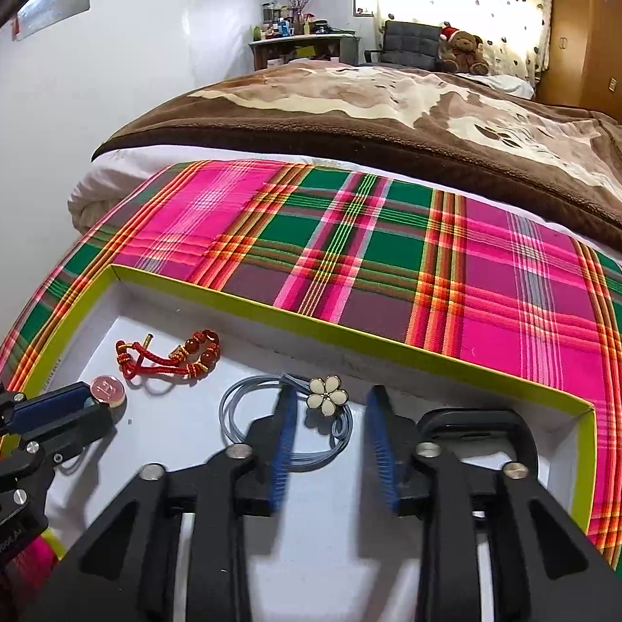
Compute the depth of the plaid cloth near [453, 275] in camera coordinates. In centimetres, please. About 17.4 centimeters from the camera.
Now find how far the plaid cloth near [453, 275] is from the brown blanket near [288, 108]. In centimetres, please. I'd say 58.4 centimeters.
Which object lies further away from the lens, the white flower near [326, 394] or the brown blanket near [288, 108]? The brown blanket is further.
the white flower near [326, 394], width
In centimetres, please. Best guess: 1.6 centimeters.
